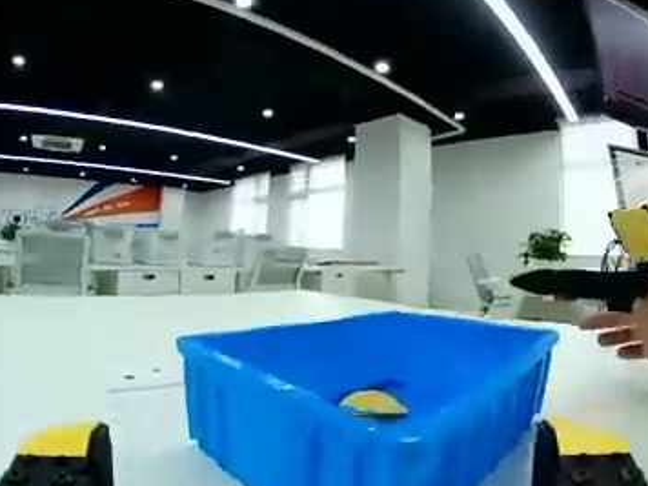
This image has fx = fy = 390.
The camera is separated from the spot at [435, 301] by 5.09 m.
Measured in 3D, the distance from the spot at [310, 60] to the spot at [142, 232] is 2.44 m.
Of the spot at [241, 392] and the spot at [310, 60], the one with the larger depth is the spot at [310, 60].
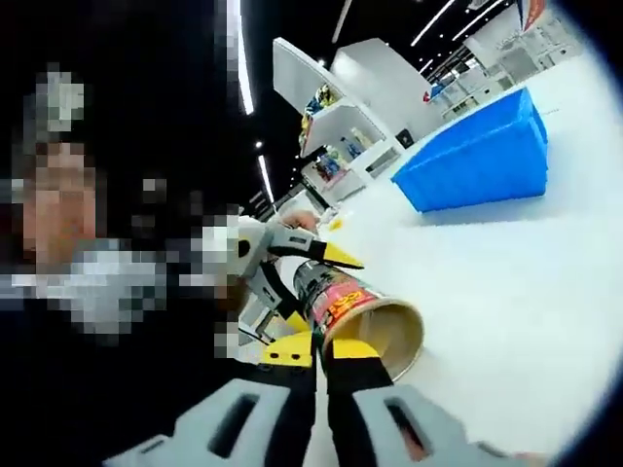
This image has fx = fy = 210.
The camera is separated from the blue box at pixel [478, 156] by 0.14 m.
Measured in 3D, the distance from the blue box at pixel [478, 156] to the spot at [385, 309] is 0.17 m.
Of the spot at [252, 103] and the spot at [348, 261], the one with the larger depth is the spot at [252, 103].
